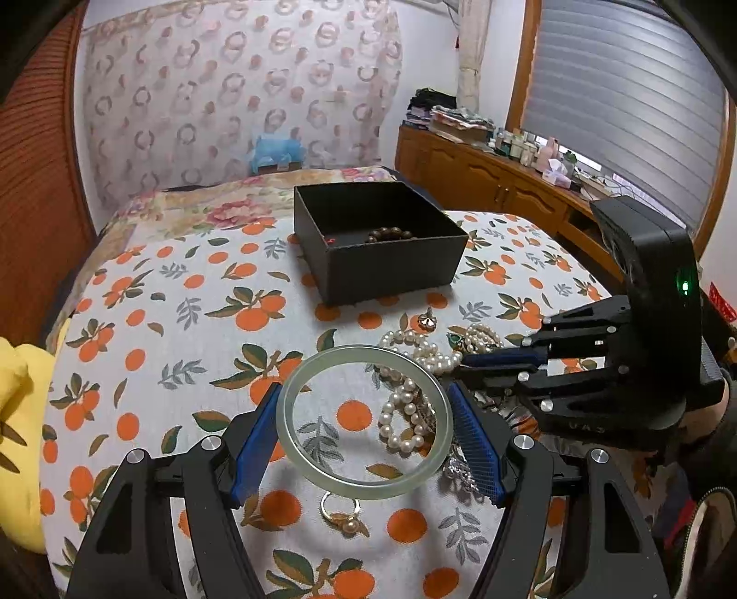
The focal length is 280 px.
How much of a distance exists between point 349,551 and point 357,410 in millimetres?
87

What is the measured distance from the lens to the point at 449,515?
0.124 m

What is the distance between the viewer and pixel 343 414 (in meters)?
0.165

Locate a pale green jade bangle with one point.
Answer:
(295, 382)

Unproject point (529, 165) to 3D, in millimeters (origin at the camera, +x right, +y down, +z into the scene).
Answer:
(997, -916, 1367)

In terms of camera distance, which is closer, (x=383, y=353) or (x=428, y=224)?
(x=383, y=353)

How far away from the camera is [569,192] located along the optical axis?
3.533 ft

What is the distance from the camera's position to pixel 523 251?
0.353m

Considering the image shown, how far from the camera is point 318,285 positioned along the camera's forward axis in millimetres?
234

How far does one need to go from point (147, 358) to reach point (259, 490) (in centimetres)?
13.3

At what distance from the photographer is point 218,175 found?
1639 millimetres

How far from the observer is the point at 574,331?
6.07 inches

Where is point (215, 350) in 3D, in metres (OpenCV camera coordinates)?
(-0.111, 0.027, 0.183)

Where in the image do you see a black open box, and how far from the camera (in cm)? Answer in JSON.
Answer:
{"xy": [382, 267], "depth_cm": 21.7}

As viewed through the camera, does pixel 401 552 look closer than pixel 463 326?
Yes

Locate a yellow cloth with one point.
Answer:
(18, 414)

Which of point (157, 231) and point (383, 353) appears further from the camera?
point (157, 231)

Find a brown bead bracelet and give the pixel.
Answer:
(389, 233)

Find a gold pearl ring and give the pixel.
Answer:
[342,518]

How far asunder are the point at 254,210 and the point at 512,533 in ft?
3.711

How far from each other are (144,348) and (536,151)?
193.7cm

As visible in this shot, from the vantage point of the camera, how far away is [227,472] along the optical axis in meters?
0.064
